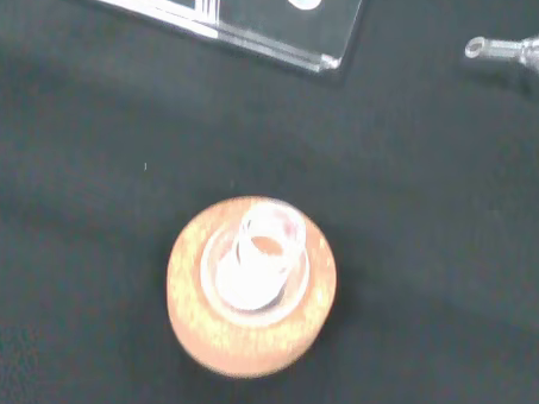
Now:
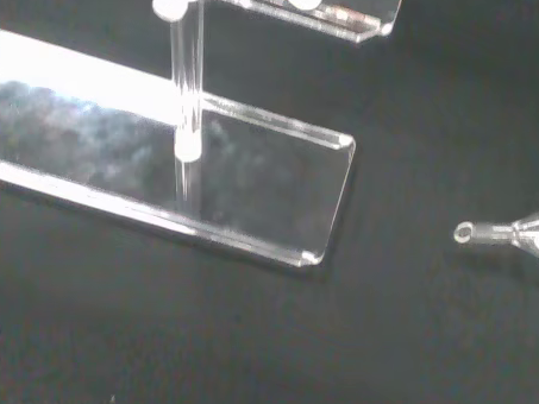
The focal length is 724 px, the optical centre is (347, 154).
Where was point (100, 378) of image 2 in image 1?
[131, 150]
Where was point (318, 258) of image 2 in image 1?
[335, 65]
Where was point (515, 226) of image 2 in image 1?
[525, 43]
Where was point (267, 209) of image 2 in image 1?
[285, 19]
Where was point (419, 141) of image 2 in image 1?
out of view
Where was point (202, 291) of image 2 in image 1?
[225, 85]
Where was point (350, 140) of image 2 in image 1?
out of view
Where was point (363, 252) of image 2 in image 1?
[377, 62]
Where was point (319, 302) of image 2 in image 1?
[336, 101]
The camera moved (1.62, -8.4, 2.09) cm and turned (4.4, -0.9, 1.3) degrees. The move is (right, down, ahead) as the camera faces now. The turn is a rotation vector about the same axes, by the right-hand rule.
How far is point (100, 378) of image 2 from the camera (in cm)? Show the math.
Same point in image 1: (131, 150)
Lens distortion: small
Without the rotation = (131, 150) rotated by (-4.4, 0.9, -1.3) degrees = (143, 210)
Parallax in y = 210 - 378 = -168 px
Pixels from centre = 210 - 154 = 56 px
Depth = (focal length * move down - pixels from centre * move ahead) / parallax = (724 * (-8.4) - 56 * 2.09) / (-168) = (-6081.6 - 117.04) / (-168) = -6198.64 / (-168) = 36.9 cm
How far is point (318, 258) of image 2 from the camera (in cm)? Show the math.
Same point in image 1: (335, 65)
Lens distortion: small
Without the rotation = (335, 65) rotated by (-4.4, 0.9, -1.3) degrees = (345, 121)
Parallax in y = 121 - 258 = -137 px
Pixels from centre = 121 - 154 = -33 px
Depth = (focal length * move down - pixels from centre * move ahead) / parallax = (724 * (-8.4) - (-33) * 2.09) / (-137) = (-6081.6 - (-68.97)) / (-137) = -6012.63 / (-137) = 43.9 cm
